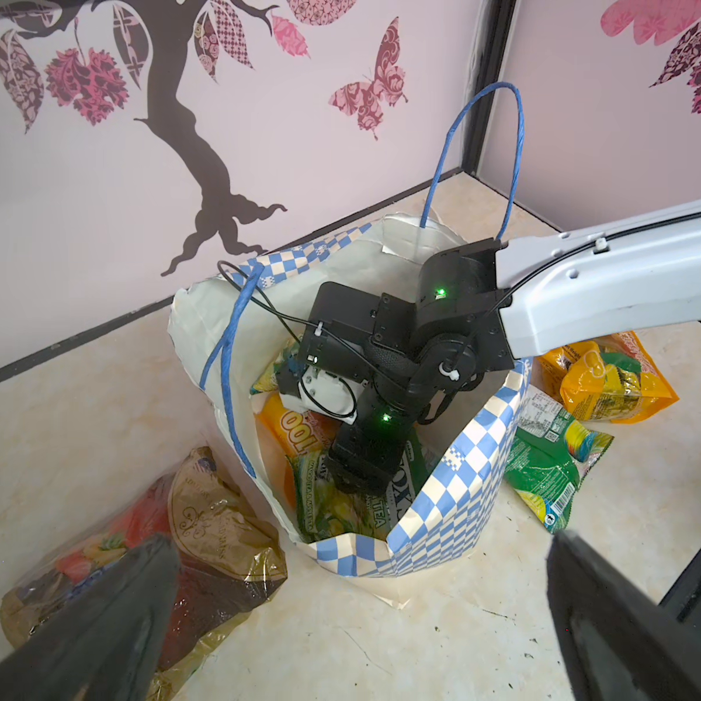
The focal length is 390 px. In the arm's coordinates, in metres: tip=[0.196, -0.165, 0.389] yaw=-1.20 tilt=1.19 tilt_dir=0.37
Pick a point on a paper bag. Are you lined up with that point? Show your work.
Paper bag: at (451, 515)
Where the gripper would land, going straight down: (364, 666)
Gap right in the image ≈ 0.056 m
Gap up in the image ≈ 0.056 m
Image right, in the arm's axes = (cos(yaw), sin(yaw)) = (cos(-1.20), sin(-1.20)) = (0.362, -0.932)
Image up, in the arm's axes = (-sin(yaw), cos(yaw)) = (0.932, 0.362)
Move = gap right * image right + gap up * image up = 0.056 * (0.362, -0.932) + 0.056 * (0.932, 0.362) = (0.072, -0.032) m
New position = tip + move = (0.196, -0.165) + (0.072, -0.032) = (0.268, -0.197) m
Distance to move = sqrt(0.072^2 + (-0.032)^2) = 0.079 m
Lined up (within 0.02 m)? 0.079 >= 0.02, so no
